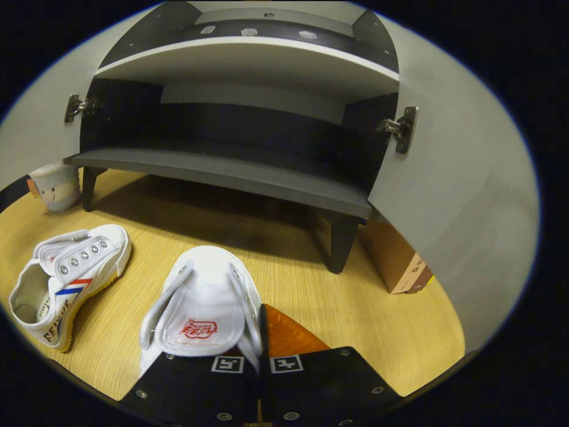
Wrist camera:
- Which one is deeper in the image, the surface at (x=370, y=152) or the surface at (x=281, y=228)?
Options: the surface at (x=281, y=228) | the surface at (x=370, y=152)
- the surface at (x=281, y=228)
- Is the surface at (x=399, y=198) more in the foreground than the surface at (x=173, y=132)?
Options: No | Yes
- Yes
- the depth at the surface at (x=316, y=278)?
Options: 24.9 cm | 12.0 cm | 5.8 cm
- 24.9 cm
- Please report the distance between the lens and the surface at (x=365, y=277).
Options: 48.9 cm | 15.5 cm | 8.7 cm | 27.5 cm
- 27.5 cm
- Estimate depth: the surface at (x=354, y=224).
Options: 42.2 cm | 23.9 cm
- 23.9 cm
